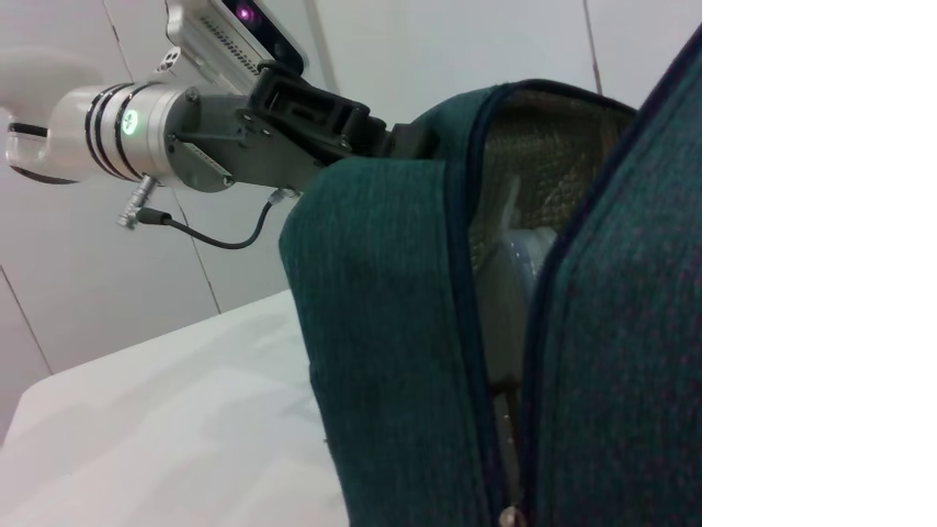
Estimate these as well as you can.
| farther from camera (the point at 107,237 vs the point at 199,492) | The point at 107,237. |
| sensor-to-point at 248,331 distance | 0.61 meters. |
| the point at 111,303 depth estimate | 1.42 meters. |
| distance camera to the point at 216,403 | 0.49 meters. |
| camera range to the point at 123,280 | 1.41 meters. |
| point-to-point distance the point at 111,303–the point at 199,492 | 1.12 meters. |
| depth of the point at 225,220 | 1.39 meters. |
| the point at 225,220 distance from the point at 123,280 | 0.25 meters. |
